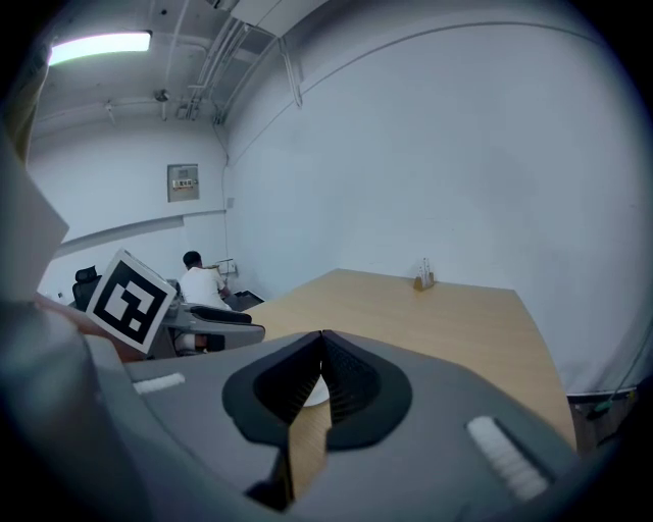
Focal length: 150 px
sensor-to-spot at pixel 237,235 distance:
202 cm
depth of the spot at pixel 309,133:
86 cm
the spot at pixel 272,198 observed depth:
127 cm
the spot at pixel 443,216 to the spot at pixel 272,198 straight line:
125 cm
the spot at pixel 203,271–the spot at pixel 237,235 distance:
100 cm
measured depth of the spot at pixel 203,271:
114 cm
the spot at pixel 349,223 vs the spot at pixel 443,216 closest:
the spot at pixel 443,216
